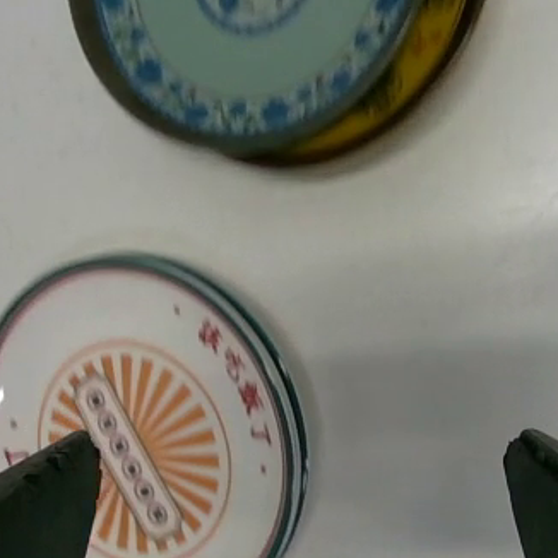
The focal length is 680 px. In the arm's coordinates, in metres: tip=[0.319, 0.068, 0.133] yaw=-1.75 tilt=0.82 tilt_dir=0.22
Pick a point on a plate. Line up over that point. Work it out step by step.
Plate: at (238, 36)
Going straight down, the gripper lands at: (437, 363)
Error right in the picture ≈ -0.075 m
Error up in the picture ≈ 0.134 m
Picture right, in the arm's axes = (cos(yaw), sin(yaw)) = (cos(-1.75), sin(-1.75)) = (-0.178, -0.984)
Picture up, in the arm's axes = (-sin(yaw), cos(yaw)) = (0.984, -0.178)
Move = error right × picture right + error up × picture up = -0.075 × (-0.178, -0.984) + 0.134 × (0.984, -0.178) = (0.145, 0.050) m
New position = tip + move = (0.319, 0.068) + (0.145, 0.050) = (0.464, 0.118) m
Distance to move = √(0.145² + 0.050²) = 0.153 m
Lined up before the move (within 0.02 m)? 0.153 ≥ 0.02, so no
